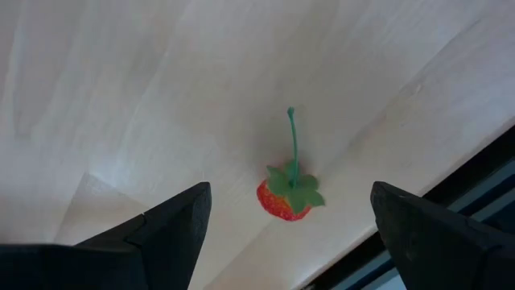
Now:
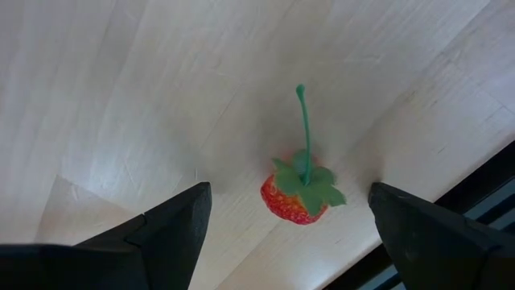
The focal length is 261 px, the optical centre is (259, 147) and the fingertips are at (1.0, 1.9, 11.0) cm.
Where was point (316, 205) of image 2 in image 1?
[300, 206]
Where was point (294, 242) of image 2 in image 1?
[285, 236]
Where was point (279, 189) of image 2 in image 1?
[271, 191]
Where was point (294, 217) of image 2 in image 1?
[283, 214]
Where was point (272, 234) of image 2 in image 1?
[266, 230]
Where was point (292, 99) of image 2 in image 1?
[284, 118]
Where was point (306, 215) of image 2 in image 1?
[293, 213]
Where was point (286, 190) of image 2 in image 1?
[277, 192]
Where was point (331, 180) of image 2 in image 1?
[315, 185]
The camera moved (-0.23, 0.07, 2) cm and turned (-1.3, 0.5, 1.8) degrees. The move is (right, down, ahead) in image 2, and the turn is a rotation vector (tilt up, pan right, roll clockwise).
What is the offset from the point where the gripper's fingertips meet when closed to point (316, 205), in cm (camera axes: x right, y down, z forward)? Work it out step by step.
In image 1: (300, 206)
Lens distortion: small
Without the rotation = (300, 206) rotated by (1.3, -0.5, -1.8) degrees = (299, 198)
Disparity in x = 299 − 316 = -17 px
Pixels from centre = 299 − 259 = 40 px
Depth = (focal length × move right − pixels from centre × move ahead) ÷ disparity = (261 × (-0.23) − 40 × 2) ÷ (-17) = (-60.03 − 80) ÷ (-17) = -140.03 ÷ (-17) = 8.2 cm
Right of the camera = (x − centre x) × depth ÷ focal length = (316 − 259) × 8.2 ÷ 261 = 1.8 cm
Down from the camera = (y − centre y) × depth ÷ focal length = (205 − 147) × 8.2 ÷ 261 = 1.8 cm
Offset = (right, down, depth) − fingertips = (1.8, 1.8, 8.2) − (1.0, 1.9, 11.0) = (0.8, -0.1, -2.8) cm
Between the fingers? maybe
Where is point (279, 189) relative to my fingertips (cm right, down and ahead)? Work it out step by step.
In image 1: (271, 191)
Lens distortion: small
Without the rotation = (271, 191) rotated by (1.3, -0.5, -1.8) degrees = (270, 185)
Disparity in x = 270 − 279 = -9 px, too small to triangulate
Estimated depth ≈ 9.5 cm
Right of the camera = (x − centre x) × depth ÷ focal length = (279 − 259) × 9.5 ÷ 261 = 0.7 cm
Down from the camera = (y − centre y) × depth ÷ focal length = (189 − 147) × 9.5 ÷ 261 = 1.5 cm
Offset = (right, down, depth) − fingertips = (0.7, 1.5, 9.5) − (1.0, 1.9, 11.0) = (-0.3, -0.4, -1.5) cm
Between the fingers? yes
